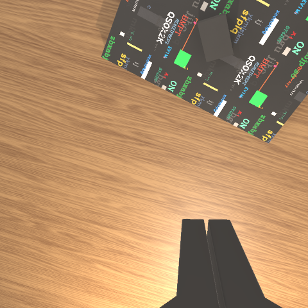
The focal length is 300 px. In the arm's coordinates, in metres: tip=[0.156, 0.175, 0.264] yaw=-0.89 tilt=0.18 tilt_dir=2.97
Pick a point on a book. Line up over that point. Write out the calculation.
Book: pixel (258, 65)
Spot straight below the gripper: (214, 46)
Error right in the picture ≈ 0.049 m
Error up in the picture ≈ -0.023 m
Picture right, in the arm's axes = (cos(yaw), sin(yaw)) = (cos(-0.89), sin(-0.89)) = (0.629, -0.777)
Picture up, in the arm's axes = (-sin(yaw), cos(yaw)) = (0.777, 0.629)
Move = error right · picture right + error up · picture up = 0.049 · (0.629, -0.777) + (-0.023) · (0.777, 0.629) = (0.013, -0.053) m
Target = tip + move = (0.156, 0.175) + (0.013, -0.053) = (0.169, 0.122) m
Length of the move = √(0.013² + (-0.053)²) = 0.055 m
Already lined up (within 0.02 m)? 0.055 ≥ 0.02, so no
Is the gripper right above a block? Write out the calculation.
Block: pixel (215, 37)
Spot straight below the gripper: (214, 46)
Error right in the picture ≈ 0.000 m
Error up in the picture ≈ 0.008 m
Picture right, in the arm's axes = (cos(yaw), sin(yaw)) = (cos(-0.89), sin(-0.89)) = (0.629, -0.777)
Picture up, in the arm's axes = (-sin(yaw), cos(yaw)) = (0.777, 0.629)
Move = error right · picture right + error up · picture up = 0.000 · (0.629, -0.777) + 0.008 · (0.777, 0.629) = (0.006, 0.005) m
Target = tip + move = (0.156, 0.175) + (0.006, 0.005) = (0.162, 0.180) m
Length of the move = √(0.006² + 0.005²) = 0.008 m
Lined up (within 0.02 m)? 0.008 < 0.02, so yes
